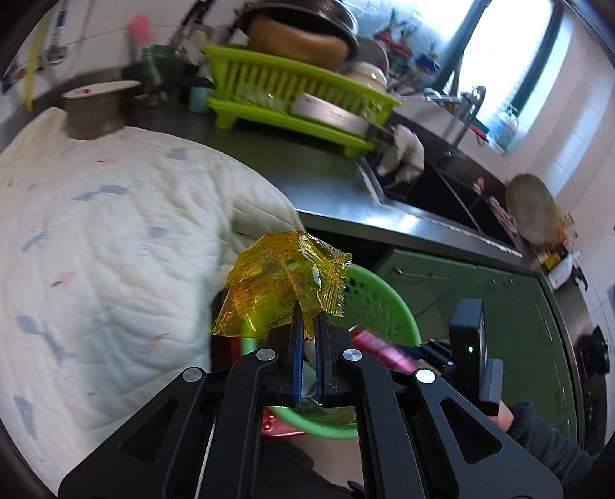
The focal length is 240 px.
- nearer item, the crumpled yellow snack wrapper at (277,284) vs the spot at (498,152): The crumpled yellow snack wrapper at (277,284).
- the sink at (434,192) z-depth: 77.2 cm.
- the steel counter at (338,184) depth value: 42.5 cm.
- viewer distance to the lime dish rack at (300,96): 37.0 cm.
- the spot at (476,166) camera distance: 86.7 cm.
- depth of the spot at (501,307): 89.3 cm.
- closer to viewer the spot at (320,109) vs the spot at (346,410): The spot at (346,410).
